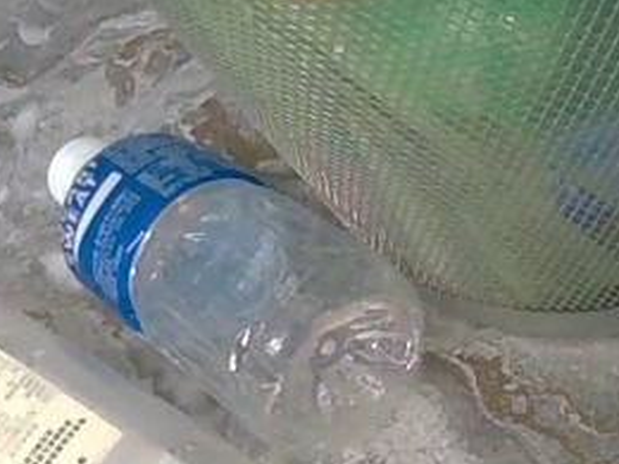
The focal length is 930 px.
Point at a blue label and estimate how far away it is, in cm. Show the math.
Position in the image: (120, 193)
Opposite edges: (84, 282), (195, 145)
Size in the image = √((195 − 84)² + (282 − 145)²) = 176 px
Physical size ≈ 5.6 cm
Distance from the camera = focal length × physical size ÷ size in the image = 930 × 5.6 ÷ 176 = 29.6 cm
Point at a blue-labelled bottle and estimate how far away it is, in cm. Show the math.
Position in the image: (246, 289)
Opposite edges: (158, 347), (289, 199)
Size in the image = √((289 − 158)² + (347 − 199)²) = 198 px
Physical size ≈ 5.9 cm
Distance from the camera = focal length × physical size ÷ size in the image = 930 × 5.9 ÷ 198 = 27.7 cm
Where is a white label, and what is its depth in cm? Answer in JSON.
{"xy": [20, 439], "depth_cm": 25.4}
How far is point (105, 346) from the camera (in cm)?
34.5
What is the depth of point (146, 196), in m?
0.29
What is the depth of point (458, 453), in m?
0.27
